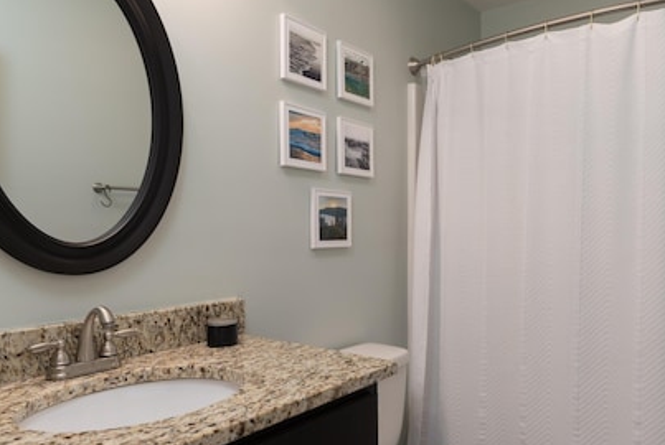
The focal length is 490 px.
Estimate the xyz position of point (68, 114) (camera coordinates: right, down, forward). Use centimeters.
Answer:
(-60, -24, 114)

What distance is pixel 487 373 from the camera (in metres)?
1.92

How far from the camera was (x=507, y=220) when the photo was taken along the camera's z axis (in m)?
1.89

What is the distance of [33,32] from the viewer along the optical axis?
1087 mm

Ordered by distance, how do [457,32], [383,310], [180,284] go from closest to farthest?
1. [180,284]
2. [383,310]
3. [457,32]

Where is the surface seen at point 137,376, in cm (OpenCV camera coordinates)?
(-42, 34, 107)

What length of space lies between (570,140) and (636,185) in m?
0.27

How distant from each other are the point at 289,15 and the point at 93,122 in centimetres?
75

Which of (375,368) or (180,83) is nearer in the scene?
(375,368)

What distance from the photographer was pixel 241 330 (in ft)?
4.64

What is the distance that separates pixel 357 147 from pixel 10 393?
1311mm

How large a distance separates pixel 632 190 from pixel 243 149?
4.28ft

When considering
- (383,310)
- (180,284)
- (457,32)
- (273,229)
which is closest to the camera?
(180,284)

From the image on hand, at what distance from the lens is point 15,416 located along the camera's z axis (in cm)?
84

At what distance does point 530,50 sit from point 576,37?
6.5 inches

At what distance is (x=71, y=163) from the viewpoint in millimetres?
1144

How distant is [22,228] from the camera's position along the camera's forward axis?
3.39 feet

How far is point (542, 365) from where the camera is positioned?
70.0 inches

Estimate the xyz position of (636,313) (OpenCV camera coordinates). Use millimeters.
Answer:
(1021, 308, 1586)

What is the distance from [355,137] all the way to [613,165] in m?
0.92

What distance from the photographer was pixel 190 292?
1.33 metres

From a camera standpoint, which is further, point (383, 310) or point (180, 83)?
point (383, 310)

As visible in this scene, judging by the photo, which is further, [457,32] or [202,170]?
[457,32]
